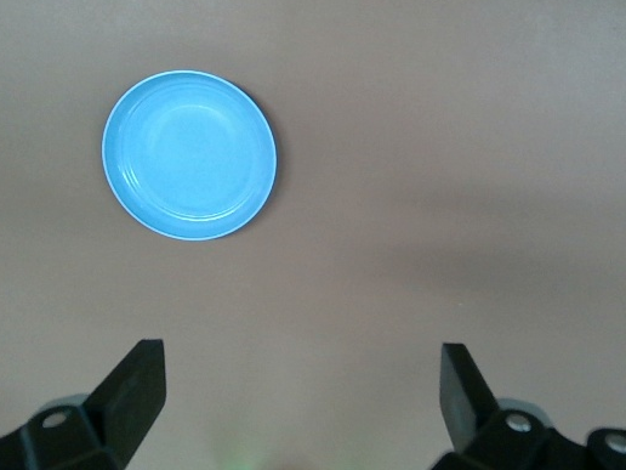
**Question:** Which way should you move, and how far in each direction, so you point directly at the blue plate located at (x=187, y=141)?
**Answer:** left: 162 mm / up: 60 mm

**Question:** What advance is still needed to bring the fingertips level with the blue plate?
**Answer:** 397 mm

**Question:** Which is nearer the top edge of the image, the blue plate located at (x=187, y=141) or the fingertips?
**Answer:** the blue plate located at (x=187, y=141)

